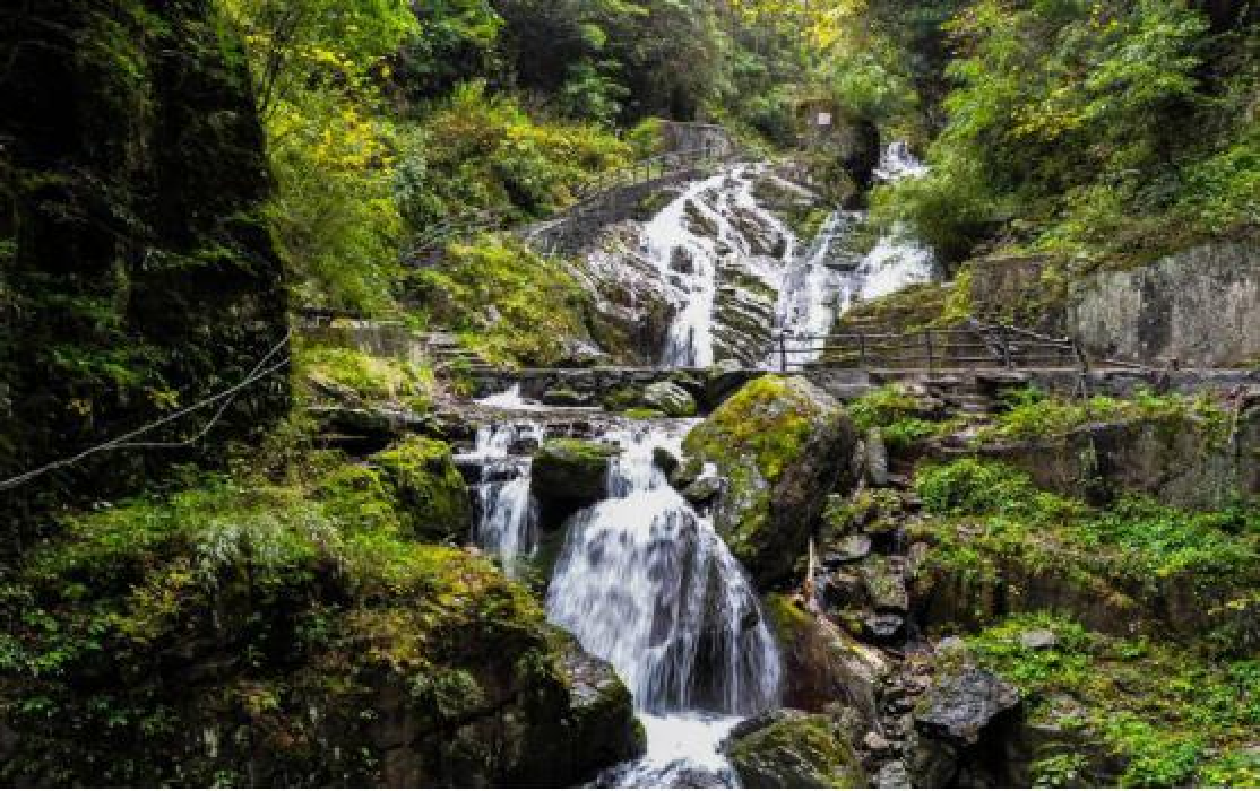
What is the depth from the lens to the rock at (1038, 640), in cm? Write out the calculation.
Edge pixels: (1019, 639), (1057, 639)
Physical size parallel to the image plane ≈ 37.7 cm
Apparent size = 1057 - 1019 = 38 px
Focal length ≈ 790 px
Distance from the camera = focal length × physical size / apparent size = 790 × 37.7 / 38 = 783.8 cm
